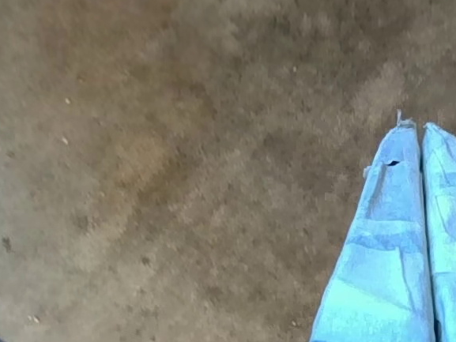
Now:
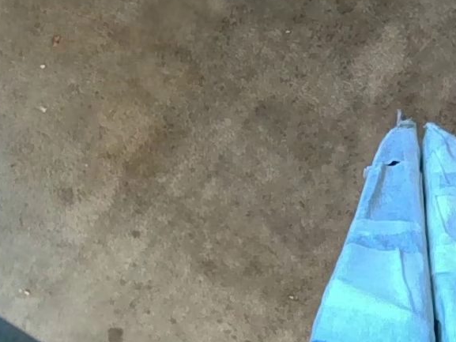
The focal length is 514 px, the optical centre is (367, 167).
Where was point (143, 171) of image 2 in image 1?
[155, 200]
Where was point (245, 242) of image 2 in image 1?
[250, 269]
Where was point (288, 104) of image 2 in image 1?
[294, 136]
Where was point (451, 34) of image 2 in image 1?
[444, 71]
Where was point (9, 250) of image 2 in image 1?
[22, 277]
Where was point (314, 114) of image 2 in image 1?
[318, 145]
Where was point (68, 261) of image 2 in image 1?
[78, 288]
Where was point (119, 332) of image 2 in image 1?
out of view
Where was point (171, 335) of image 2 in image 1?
out of view
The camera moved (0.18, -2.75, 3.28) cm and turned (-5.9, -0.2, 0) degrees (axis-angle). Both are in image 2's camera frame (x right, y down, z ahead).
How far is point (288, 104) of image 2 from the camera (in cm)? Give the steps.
In image 1: (294, 136)
Lens distortion: small
Corrected for the turn = (294, 136) rotated by (5.9, 0.2, 0) degrees = (295, 82)
Disparity in y = 82 - 104 = -22 px
Pixels from centre = 82 - 167 = -85 px
Depth = (focal length × move down - pixels from centre × move ahead) / disparity = (514 × (-2.75) - (-85) × 3.28) / (-22) = (-1413.5 - (-278.8)) / (-22) = -1134.7 / (-22) = 51.6 cm
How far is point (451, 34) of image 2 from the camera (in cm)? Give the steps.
In image 1: (444, 71)
Lens distortion: small
Corrected for the turn = (444, 71) rotated by (5.9, 0.2, 0) degrees = (448, 15)
Disparity in y = 15 - 34 = -19 px
Pixels from centre = 15 - 167 = -152 px
Depth = (focal length × move down - pixels from centre × move ahead) / disparity = (514 × (-2.75) - (-152) × 3.28) / (-19) = (-1413.5 - (-498.56)) / (-19) = -914.94 / (-19) = 48.2 cm
